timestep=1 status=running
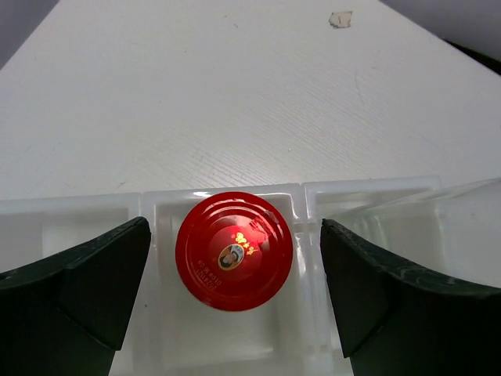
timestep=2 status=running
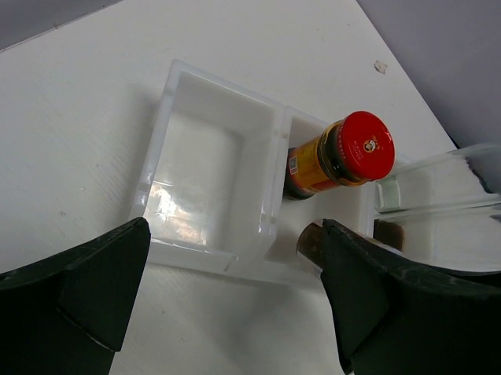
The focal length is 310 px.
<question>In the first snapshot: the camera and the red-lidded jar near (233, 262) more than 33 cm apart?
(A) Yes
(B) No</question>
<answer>B</answer>
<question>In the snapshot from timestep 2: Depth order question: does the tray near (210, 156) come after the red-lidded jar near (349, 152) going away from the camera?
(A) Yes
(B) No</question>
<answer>A</answer>
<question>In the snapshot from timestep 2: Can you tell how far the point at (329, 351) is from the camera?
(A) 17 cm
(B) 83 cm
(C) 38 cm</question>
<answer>C</answer>
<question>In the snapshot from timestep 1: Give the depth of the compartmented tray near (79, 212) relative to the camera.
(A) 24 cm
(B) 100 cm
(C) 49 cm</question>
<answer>A</answer>
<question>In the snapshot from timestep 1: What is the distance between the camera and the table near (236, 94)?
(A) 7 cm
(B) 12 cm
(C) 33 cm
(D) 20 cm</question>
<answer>C</answer>
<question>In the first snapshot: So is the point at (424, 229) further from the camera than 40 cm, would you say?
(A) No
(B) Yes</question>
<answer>A</answer>
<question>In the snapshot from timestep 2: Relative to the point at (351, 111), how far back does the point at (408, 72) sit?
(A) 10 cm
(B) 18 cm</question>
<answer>A</answer>
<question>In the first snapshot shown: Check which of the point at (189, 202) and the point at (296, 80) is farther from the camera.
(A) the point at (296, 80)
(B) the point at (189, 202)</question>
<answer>A</answer>
